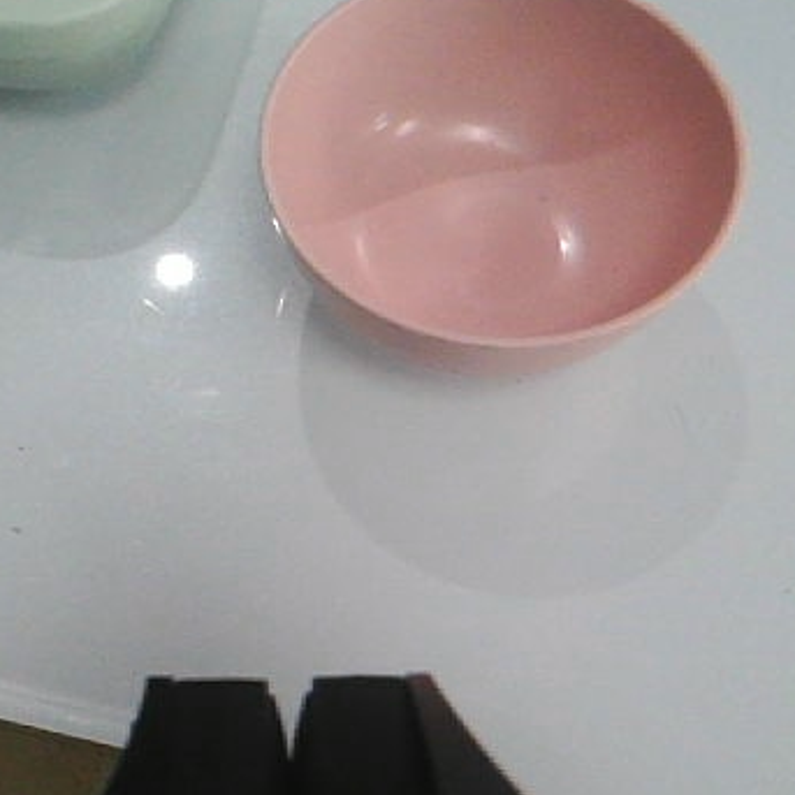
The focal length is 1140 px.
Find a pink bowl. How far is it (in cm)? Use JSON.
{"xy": [504, 158], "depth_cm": 37.8}
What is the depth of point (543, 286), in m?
0.352
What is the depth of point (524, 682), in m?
0.317
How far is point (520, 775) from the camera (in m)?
0.307
